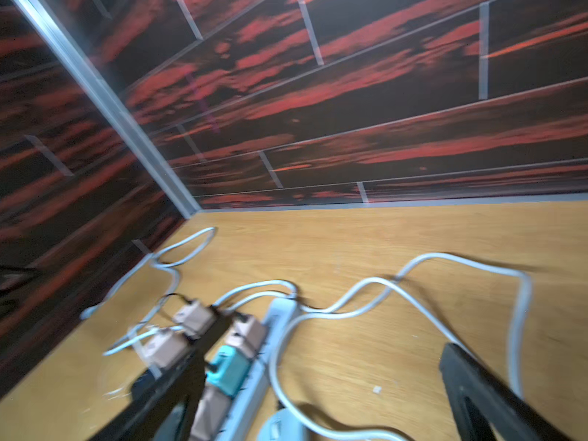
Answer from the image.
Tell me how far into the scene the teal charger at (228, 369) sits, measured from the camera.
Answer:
0.304 m
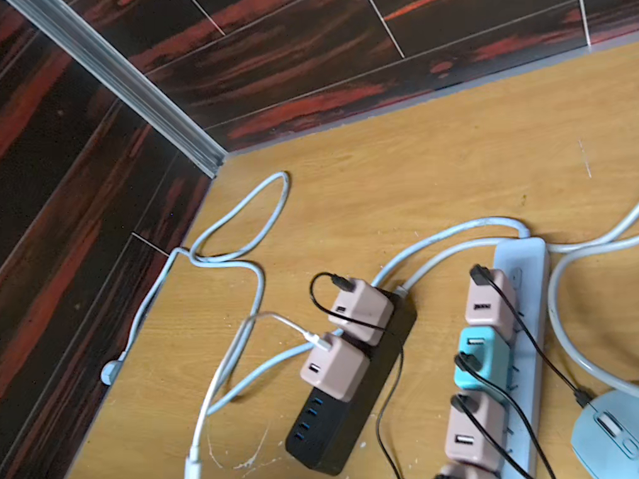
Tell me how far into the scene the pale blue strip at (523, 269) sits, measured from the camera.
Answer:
0.317 m
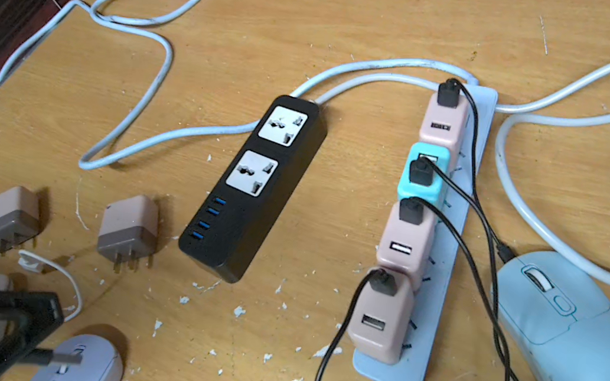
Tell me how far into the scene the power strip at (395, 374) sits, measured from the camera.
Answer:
0.231 m
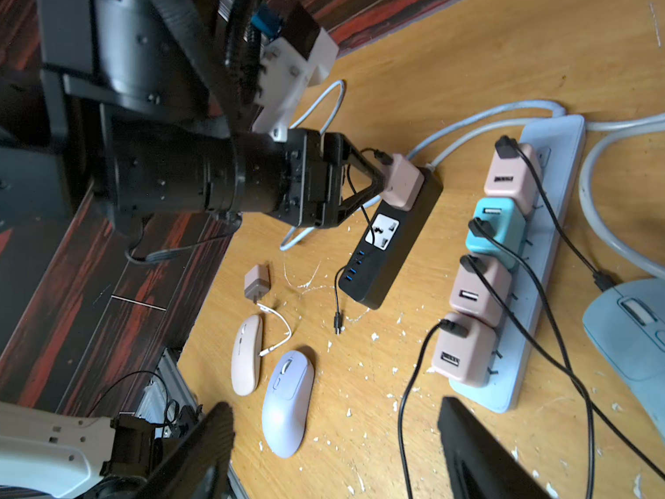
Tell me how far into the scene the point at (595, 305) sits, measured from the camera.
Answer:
0.201 m
